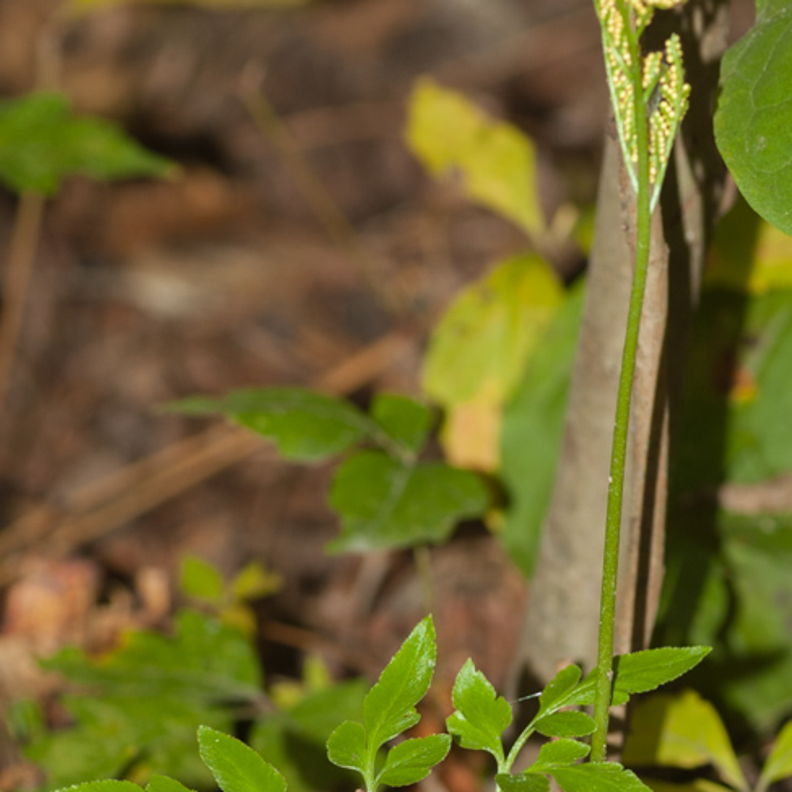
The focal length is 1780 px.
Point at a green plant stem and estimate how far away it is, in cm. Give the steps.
Pixel: (620, 472)
Endpoints: (596, 760), (644, 111)
Size in the image = sqrt((644 - 596)**2 + (760 - 111)**2) = 651 px
Real size ~ 10.5 cm
Depth = focal length * real size / size in the image = 1780 * 10.5 / 651 = 28.7 cm
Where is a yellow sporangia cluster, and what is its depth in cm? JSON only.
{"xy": [626, 21], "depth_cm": 28.1}
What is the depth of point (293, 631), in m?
0.498
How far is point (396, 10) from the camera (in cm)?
76.1
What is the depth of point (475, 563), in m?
0.505
